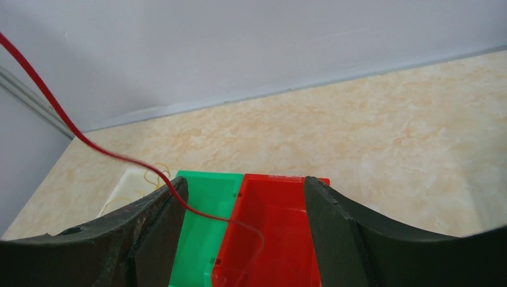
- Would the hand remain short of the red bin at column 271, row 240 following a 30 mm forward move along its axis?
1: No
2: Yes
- 2: Yes
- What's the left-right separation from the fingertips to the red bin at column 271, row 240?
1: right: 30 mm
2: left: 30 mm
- 1: right: 30 mm
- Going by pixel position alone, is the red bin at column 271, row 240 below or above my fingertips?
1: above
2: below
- 2: below
